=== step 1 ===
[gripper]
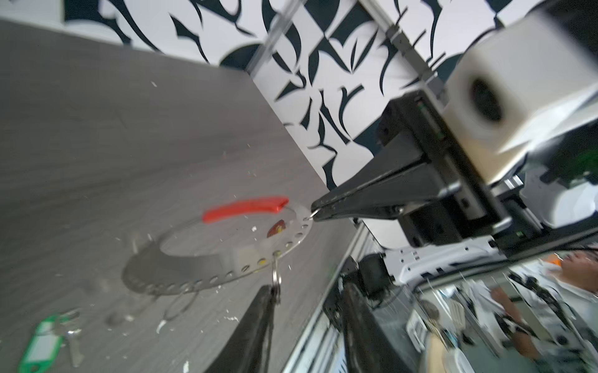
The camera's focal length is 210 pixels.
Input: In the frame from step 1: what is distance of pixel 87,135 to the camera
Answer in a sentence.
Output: That's 33 centimeters.
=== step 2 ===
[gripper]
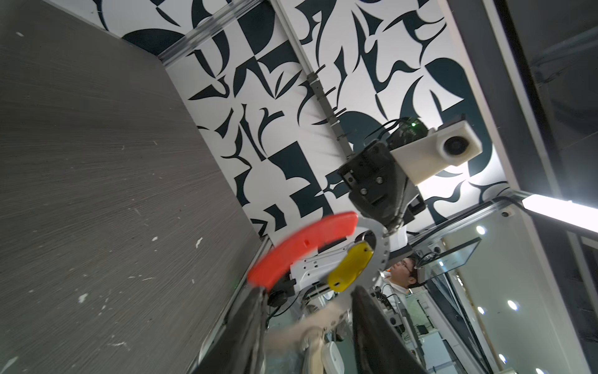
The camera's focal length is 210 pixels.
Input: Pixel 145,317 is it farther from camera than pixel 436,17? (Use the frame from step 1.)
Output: No
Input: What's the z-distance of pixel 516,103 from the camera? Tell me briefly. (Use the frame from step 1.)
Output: Depth: 7 centimeters.
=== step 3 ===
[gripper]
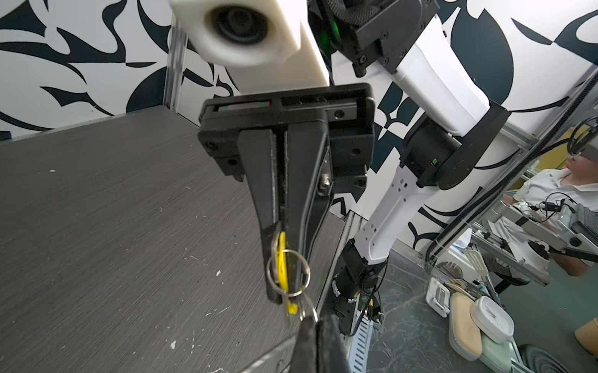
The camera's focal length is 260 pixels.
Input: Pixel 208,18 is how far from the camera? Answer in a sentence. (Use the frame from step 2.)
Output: That's 73 centimeters.
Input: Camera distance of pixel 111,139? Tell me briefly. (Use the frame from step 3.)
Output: 69 centimeters.
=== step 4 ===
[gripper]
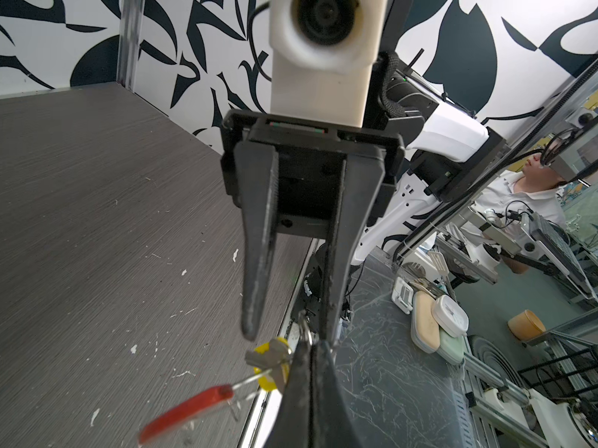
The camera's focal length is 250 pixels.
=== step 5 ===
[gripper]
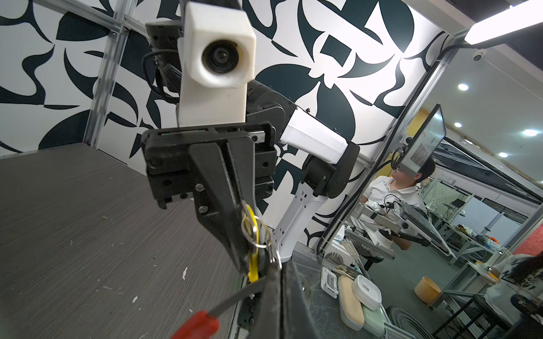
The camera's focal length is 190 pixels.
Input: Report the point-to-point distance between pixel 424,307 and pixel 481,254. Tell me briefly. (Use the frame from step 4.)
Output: Approximately 70 centimeters.
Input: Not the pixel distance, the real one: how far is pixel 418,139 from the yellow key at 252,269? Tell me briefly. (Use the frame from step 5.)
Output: About 65 centimeters apart.
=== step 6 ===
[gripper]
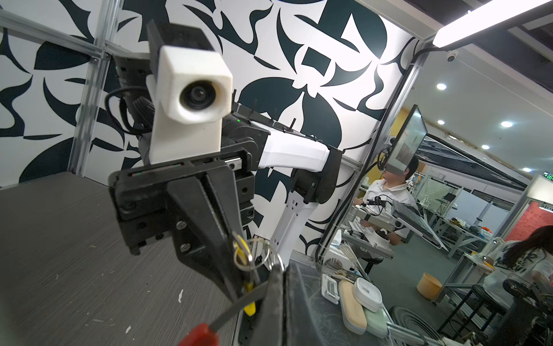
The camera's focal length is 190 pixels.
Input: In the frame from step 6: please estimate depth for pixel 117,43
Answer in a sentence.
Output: I'd say 67 centimeters.
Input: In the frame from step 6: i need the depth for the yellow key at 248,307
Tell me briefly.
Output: Estimated at 10 centimeters.
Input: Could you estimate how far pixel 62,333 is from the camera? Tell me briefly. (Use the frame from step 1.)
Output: 22 centimeters from the camera.
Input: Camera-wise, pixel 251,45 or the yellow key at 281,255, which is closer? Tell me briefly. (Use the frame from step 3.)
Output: Closer: pixel 251,45
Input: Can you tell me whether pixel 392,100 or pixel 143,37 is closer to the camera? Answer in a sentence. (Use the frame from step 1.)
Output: Pretty sure it's pixel 392,100.
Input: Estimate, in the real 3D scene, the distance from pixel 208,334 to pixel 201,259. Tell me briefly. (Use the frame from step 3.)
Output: 14 centimeters
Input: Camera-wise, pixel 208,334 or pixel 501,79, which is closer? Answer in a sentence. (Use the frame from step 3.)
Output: I'd say pixel 208,334.
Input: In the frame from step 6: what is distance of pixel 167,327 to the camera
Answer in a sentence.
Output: The camera is 41 centimeters from pixel 167,327.
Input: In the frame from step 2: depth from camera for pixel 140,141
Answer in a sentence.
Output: Pixel 140,141 sits about 48 centimeters away.
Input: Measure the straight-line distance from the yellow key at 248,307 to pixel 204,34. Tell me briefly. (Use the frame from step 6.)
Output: 14 centimeters or so.
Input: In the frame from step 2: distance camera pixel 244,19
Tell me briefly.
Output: Somewhere near 75 centimeters.
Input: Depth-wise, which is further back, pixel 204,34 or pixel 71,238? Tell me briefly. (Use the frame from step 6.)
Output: Pixel 71,238, by depth.
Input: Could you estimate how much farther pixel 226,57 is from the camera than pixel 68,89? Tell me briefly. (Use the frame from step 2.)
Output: 39 centimeters.
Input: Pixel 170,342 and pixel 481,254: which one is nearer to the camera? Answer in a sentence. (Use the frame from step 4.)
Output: It looks like pixel 170,342 is nearer.
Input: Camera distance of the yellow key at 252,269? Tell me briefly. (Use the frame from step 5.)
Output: Roughly 10 centimeters from the viewpoint.
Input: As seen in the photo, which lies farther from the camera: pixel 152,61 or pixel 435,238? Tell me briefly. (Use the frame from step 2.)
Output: Pixel 435,238, I'd say.
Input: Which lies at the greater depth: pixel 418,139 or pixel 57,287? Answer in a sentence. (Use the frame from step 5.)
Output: The farther one is pixel 418,139.
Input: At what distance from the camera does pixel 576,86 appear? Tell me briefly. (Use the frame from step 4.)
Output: 50 centimeters.
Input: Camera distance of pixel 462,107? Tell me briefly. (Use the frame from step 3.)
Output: Somewhere near 29 centimeters.
